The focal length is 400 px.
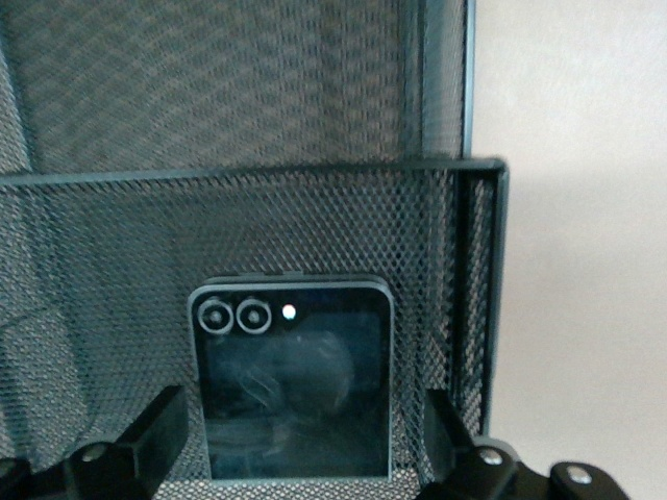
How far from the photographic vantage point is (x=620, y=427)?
0.33 meters

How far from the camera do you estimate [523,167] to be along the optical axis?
27.0 cm

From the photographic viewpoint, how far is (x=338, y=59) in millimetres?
247

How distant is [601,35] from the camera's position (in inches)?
9.86

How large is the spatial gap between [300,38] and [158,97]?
9.6 cm

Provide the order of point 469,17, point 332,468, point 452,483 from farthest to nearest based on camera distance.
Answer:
point 332,468 > point 469,17 > point 452,483

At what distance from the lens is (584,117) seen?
0.863ft

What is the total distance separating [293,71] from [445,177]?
14.6 cm

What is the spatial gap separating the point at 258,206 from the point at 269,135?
0.151ft

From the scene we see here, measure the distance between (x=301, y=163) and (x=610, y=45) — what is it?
0.21m

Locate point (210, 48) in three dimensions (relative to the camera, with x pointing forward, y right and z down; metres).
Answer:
(0.244, -0.077, -0.124)

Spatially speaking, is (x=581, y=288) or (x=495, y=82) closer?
(x=495, y=82)

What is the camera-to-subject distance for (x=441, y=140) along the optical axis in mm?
178

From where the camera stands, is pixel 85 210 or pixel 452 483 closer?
pixel 452 483

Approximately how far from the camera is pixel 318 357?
14.4cm

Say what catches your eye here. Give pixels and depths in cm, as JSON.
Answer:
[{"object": "small squarish black phone", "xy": [292, 380], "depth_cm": 14.6}]

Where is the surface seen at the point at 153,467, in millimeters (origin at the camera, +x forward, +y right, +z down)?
(121, -55, 65)

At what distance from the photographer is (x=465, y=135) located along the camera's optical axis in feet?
0.47
